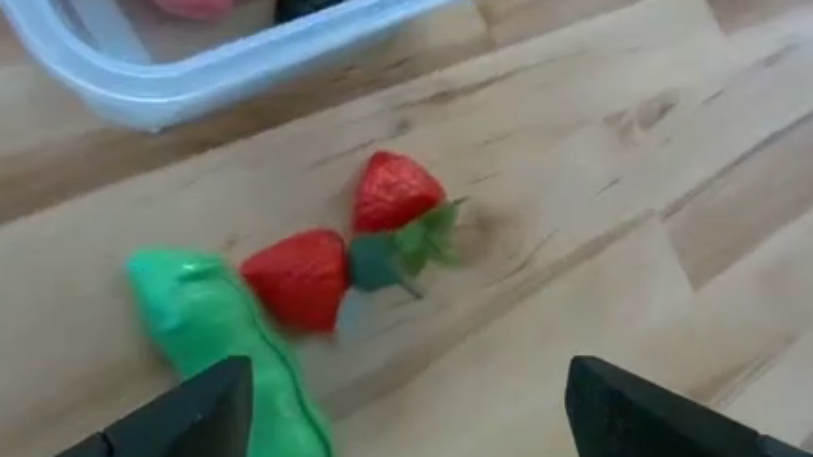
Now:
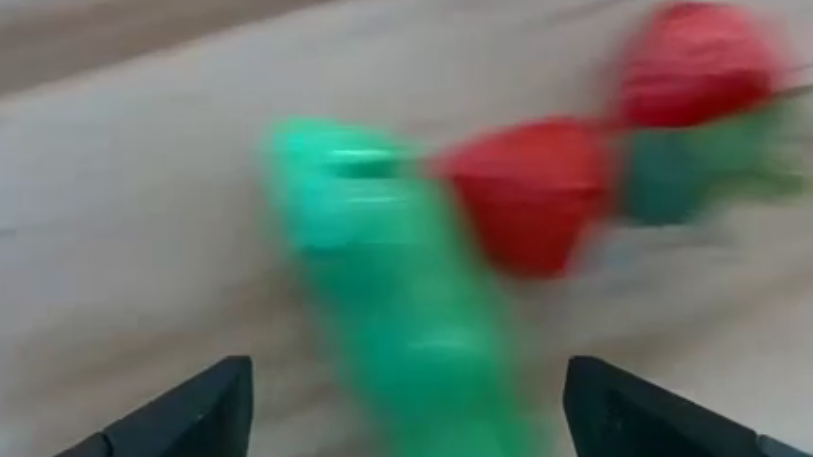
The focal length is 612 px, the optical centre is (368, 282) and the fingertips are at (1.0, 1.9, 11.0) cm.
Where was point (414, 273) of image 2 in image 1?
[233, 339]
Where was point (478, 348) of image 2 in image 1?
[287, 382]
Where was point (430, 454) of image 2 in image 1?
[265, 454]
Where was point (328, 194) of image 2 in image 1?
[176, 292]
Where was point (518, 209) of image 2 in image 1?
[297, 290]
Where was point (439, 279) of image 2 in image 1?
[249, 341]
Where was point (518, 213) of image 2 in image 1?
[297, 292]
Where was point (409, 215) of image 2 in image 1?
[227, 301]
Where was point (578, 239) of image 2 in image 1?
[340, 305]
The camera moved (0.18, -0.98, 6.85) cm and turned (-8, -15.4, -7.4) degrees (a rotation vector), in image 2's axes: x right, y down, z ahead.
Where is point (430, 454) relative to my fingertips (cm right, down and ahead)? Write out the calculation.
In image 1: (265, 454)
Lens distortion: small
Corrected for the turn = (265, 454) rotated by (8, 15.4, 7.4) degrees = (416, 359)
Disparity in y = 359 - 454 = -95 px
Pixels from centre = 359 - 282 = 77 px
Depth = (focal length · move down - pixels from centre · move ahead) / disparity = (612 · (-0.98) - 77 · 6.85) / (-95) = (-599.76 - 527.45) / (-95) = -1127.21 / (-95) = 11.9 cm
Right of the camera = (x - centre x) · depth / focal length = (430 - 368) · 11.9 / 612 = 1.2 cm
Down from the camera = (y - centre y) · depth / focal length = (454 - 282) · 11.9 / 612 = 3.3 cm
From the fingertips = (right, down, depth) - fingertips = (1.2, 3.3, 11.9) - (1.0, 1.9, 11.0) = (0.2, 1.4, 0.9) cm
If I closed now, would that point be between the fingertips? maybe
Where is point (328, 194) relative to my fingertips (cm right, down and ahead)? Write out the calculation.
In image 1: (176, 292)
Lens distortion: small
Corrected for the turn = (176, 292) rotated by (8, 15.4, 7.4) degrees = (351, 194)
Disparity in x = 351 - 328 = 23 px
Pixels from centre = 351 - 368 = -17 px
Depth = (focal length · move right - pixels from centre · move ahead) / disparity = (612 · 0.18 - (-17) · 6.85) / 23 = (110.16 - (-116.45)) / 23 = 226.61 / 23 = 9.9 cm
Right of the camera = (x - centre x) · depth / focal length = (328 - 368) · 9.9 / 612 = -0.6 cm
Down from the camera = (y - centre y) · depth / focal length = (194 - 282) · 9.9 / 612 = -1.4 cm
From the fingertips = (right, down, depth) - fingertips = (-0.6, -1.4, 9.9) - (1.0, 1.9, 11.0) = (-1.6, -3.3, -1.1) cm
If I closed now, would that point be between the fingertips? no
